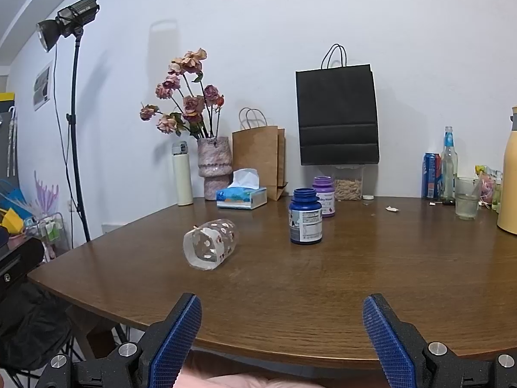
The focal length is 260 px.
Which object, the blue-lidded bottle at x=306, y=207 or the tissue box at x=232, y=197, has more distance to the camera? The tissue box
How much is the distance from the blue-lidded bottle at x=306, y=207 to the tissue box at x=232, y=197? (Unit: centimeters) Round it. Approximately 39 centimeters
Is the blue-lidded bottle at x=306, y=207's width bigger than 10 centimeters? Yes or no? No
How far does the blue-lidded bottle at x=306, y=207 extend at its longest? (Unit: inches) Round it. Approximately 4 inches
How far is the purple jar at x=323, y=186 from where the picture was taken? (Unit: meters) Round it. Approximately 0.66 meters
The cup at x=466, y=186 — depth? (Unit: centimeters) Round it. Approximately 57 centimeters
